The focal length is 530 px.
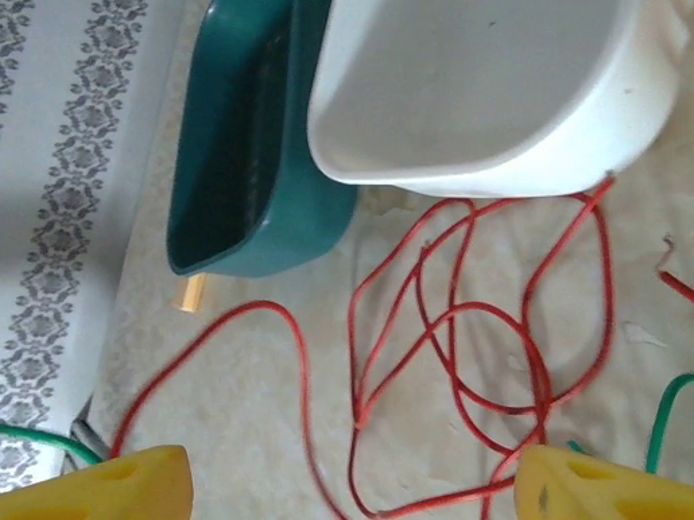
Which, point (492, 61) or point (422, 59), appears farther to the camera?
point (422, 59)

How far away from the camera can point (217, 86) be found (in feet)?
1.478

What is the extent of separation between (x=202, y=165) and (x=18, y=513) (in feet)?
1.246

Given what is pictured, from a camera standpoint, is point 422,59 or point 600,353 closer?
point 600,353

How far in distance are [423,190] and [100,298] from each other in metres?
0.660

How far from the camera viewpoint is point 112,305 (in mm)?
772

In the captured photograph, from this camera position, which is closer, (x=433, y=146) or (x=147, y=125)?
(x=433, y=146)

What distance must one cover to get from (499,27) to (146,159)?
649mm

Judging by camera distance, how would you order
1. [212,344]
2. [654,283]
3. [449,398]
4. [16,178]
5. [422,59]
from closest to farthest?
1. [654,283]
2. [449,398]
3. [422,59]
4. [212,344]
5. [16,178]

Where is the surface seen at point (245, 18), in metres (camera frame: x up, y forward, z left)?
(0.202, 0.446, 0.084)

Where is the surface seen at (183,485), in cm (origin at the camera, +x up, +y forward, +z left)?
(-3.8, 8.9, 2.8)

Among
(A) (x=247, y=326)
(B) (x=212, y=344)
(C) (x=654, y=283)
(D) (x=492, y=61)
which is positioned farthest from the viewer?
(B) (x=212, y=344)

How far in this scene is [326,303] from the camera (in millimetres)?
336

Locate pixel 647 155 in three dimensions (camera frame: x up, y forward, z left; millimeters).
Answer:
(39, 199, -113)

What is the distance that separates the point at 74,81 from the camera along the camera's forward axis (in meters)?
0.734

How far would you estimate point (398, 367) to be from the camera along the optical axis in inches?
10.81

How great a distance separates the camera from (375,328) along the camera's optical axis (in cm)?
29.6

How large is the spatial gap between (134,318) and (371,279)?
0.425m

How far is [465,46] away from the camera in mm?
284

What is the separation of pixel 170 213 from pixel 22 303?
17.24 inches

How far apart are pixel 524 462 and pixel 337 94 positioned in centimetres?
22.4

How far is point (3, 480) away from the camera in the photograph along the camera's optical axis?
0.692m

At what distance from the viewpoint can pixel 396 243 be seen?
0.977 feet
